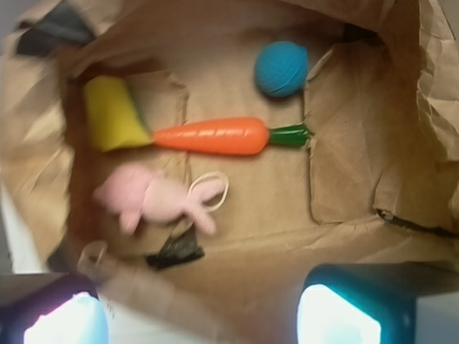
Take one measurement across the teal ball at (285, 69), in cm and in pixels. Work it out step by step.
Physical size ≈ 4.0 cm
Opposite edges: (254, 69), (308, 69)
Apparent size = 308 - 254 = 54 px
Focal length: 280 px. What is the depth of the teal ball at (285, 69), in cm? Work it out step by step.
Distance = focal length · physical size / apparent size = 280 · 4.0 / 54 = 20.7 cm
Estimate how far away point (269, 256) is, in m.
0.22
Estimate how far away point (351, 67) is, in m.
0.21
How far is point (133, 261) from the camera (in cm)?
22.6
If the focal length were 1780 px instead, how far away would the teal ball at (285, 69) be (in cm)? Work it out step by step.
Distance = focal length · physical size / apparent size = 1780 · 4.0 / 54 = 131.9 cm
